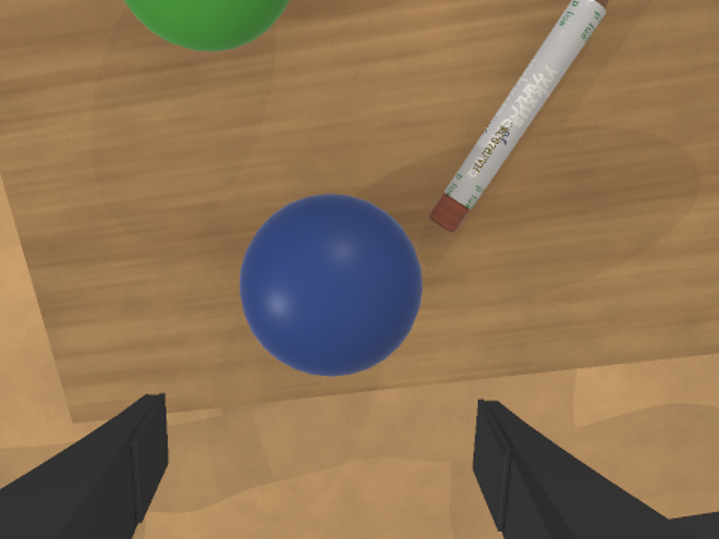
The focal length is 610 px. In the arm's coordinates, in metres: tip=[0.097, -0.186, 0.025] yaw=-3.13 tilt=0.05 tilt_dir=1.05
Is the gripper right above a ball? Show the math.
Ball: pixel (330, 285)
Going straight down, the gripper lands at: (328, 300)
Offset right in the image ~ 0.000 m
Offset up in the image ~ 0.005 m
Image right, in the arm's axes = (cos(yaw), sin(yaw)) = (cos(-3.13), sin(-3.13)) = (-1.000, -0.012)
Image up, in the arm's axes = (-sin(yaw), cos(yaw)) = (0.012, -1.000)
Move = offset right * image right + offset up * image up = 0.000 * (-1.000, -0.012) + 0.005 * (0.012, -1.000) = (0.000, -0.005) m
New position = tip + move = (0.097, -0.186) + (0.000, -0.005) = (0.097, -0.191) m
Length of the move = sqrt(0.000**2 + (-0.005)**2) = 0.005 m
Lined up (within 0.02 m)? 0.005 < 0.02, so yes
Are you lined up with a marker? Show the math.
Marker: pixel (519, 111)
Going straight down, the gripper lands at: (328, 300)
Offset right in the image ~ 0.074 m
Offset up in the image ~ 0.061 m
Image right, in the arm's axes = (cos(yaw), sin(yaw)) = (cos(-3.13), sin(-3.13)) = (-1.000, -0.012)
Image up, in the arm's axes = (-sin(yaw), cos(yaw)) = (0.012, -1.000)
Move = offset right * image right + offset up * image up = 0.074 * (-1.000, -0.012) + 0.061 * (0.012, -1.000) = (-0.073, -0.062) m
New position = tip + move = (0.097, -0.186) + (-0.073, -0.062) = (0.024, -0.248) m
Length of the move = sqrt((-0.073)**2 + (-0.062)**2) = 0.096 m
Lined up (within 0.02 m)? 0.096 >= 0.02, so no
